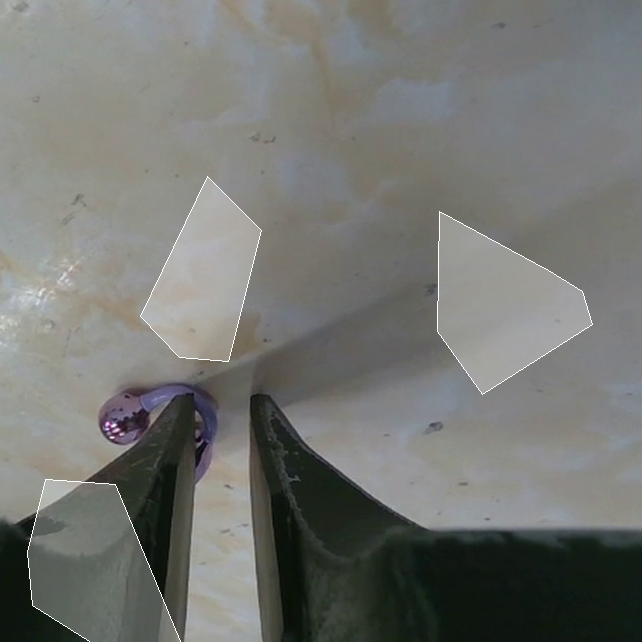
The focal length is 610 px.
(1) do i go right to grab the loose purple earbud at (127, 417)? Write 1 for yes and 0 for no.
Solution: 0
